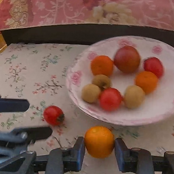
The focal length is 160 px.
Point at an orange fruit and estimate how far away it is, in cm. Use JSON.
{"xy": [99, 142], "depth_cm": 13.5}
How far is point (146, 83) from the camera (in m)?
0.20
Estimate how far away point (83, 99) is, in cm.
20.7
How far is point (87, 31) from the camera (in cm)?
30.3
